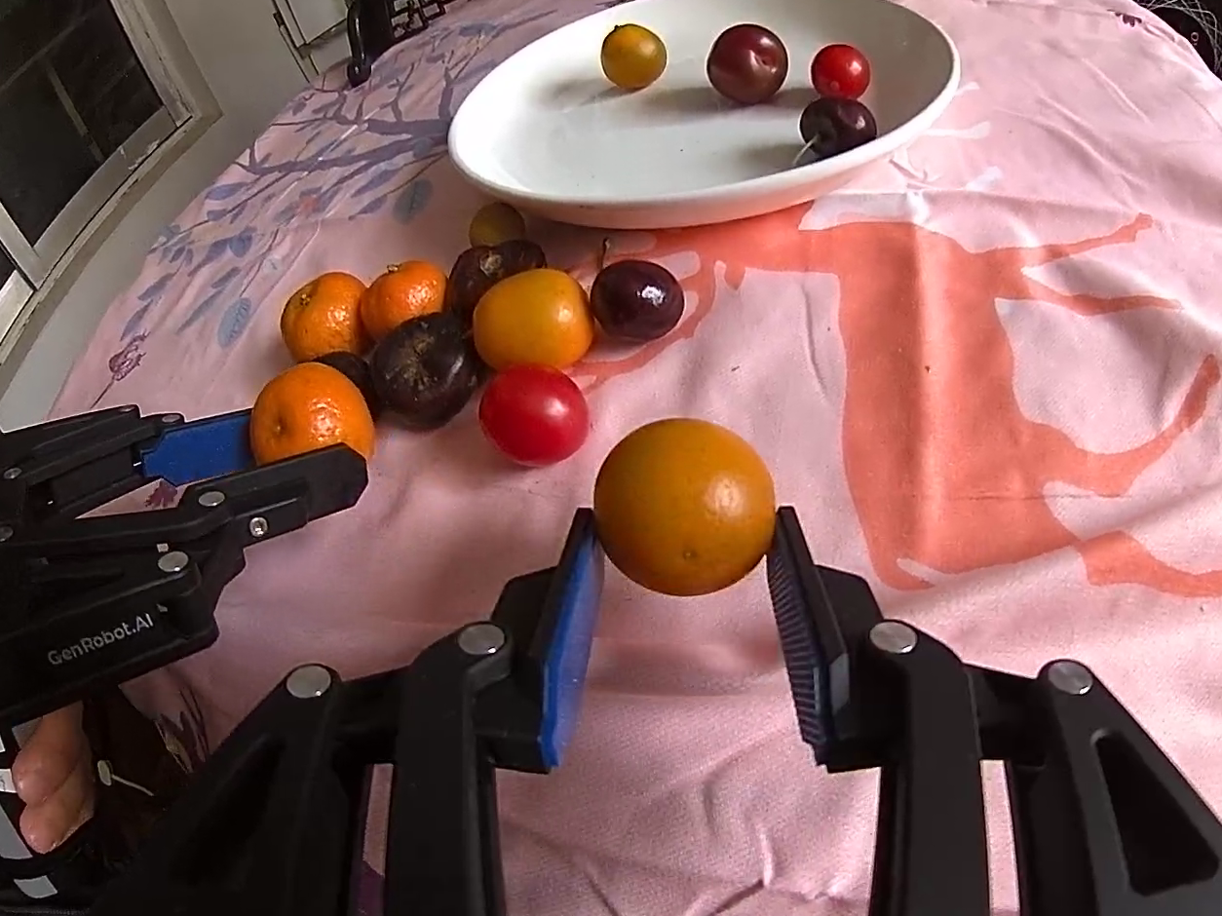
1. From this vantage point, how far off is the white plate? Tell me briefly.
Roughly 28.0 cm from the viewpoint.
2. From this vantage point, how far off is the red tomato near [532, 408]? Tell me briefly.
Roughly 16.2 cm from the viewpoint.
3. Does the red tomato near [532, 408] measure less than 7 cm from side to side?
yes
